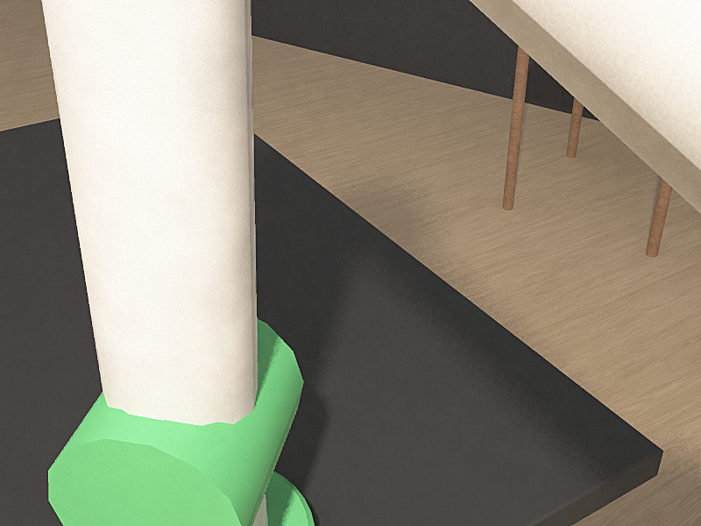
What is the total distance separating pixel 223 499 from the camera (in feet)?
1.303

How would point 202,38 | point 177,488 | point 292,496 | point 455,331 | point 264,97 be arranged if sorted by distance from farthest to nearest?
point 264,97 → point 455,331 → point 292,496 → point 177,488 → point 202,38

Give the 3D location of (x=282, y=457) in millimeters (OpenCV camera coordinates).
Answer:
(-50, 142, 610)

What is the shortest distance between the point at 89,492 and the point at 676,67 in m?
0.359

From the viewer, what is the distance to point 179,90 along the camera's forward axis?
1.027 feet

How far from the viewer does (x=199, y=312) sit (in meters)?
0.372

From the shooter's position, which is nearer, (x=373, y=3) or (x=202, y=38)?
(x=202, y=38)

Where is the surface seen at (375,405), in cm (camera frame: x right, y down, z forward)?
(2.0, 11.2, 65.5)

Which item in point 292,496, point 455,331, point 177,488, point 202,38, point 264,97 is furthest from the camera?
point 264,97

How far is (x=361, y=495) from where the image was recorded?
22.79 inches

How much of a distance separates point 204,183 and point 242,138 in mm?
25

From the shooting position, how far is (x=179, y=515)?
0.411 m

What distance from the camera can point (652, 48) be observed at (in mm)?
150

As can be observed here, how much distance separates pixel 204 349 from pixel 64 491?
113 mm

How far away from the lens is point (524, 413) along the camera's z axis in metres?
0.646

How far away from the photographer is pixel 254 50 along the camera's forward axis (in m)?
3.234

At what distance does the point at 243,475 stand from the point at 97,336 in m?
0.098

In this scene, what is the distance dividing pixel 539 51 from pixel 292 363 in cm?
33.2

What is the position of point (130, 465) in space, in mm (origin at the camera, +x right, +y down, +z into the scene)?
(-105, 97, 399)

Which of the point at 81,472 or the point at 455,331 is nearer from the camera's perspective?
the point at 81,472

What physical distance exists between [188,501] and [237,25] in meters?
0.224

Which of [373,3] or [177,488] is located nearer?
[177,488]

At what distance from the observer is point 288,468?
0.601 metres
